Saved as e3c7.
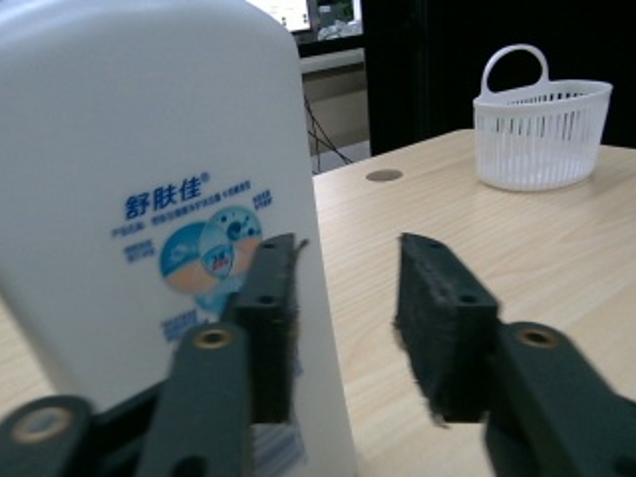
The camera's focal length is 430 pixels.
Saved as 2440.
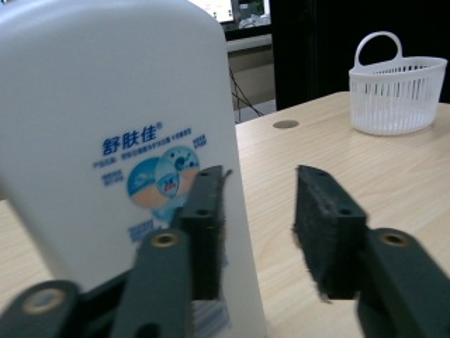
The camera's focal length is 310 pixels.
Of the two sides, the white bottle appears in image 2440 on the left.
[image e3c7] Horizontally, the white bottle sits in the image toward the left.
